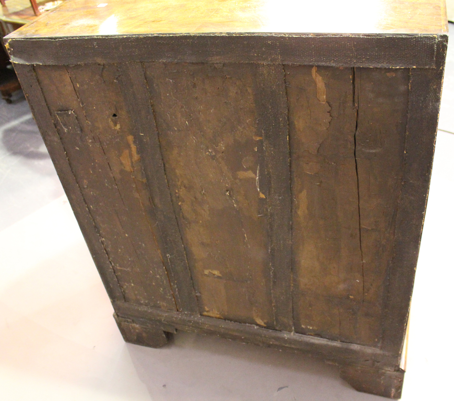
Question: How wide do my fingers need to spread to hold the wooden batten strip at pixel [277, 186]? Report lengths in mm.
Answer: 58mm

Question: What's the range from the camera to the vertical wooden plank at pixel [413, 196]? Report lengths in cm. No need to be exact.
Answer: 133cm

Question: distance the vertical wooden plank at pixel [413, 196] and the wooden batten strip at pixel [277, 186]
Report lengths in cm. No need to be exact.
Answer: 27cm

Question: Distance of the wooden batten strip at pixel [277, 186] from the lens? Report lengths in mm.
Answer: 1418mm

